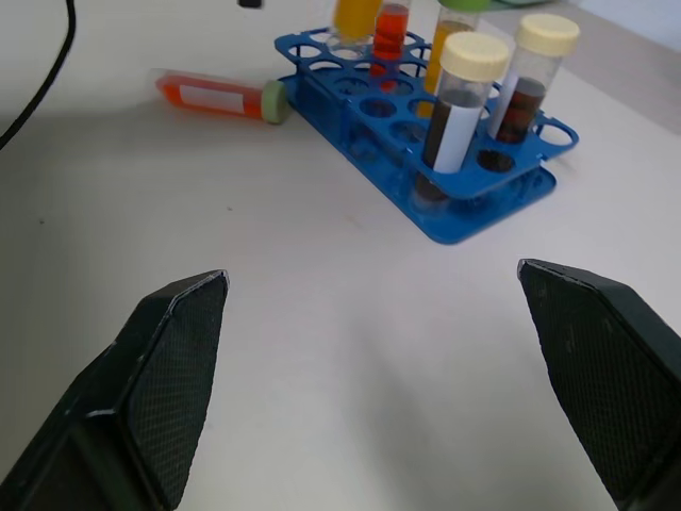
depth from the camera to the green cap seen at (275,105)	349 millimeters
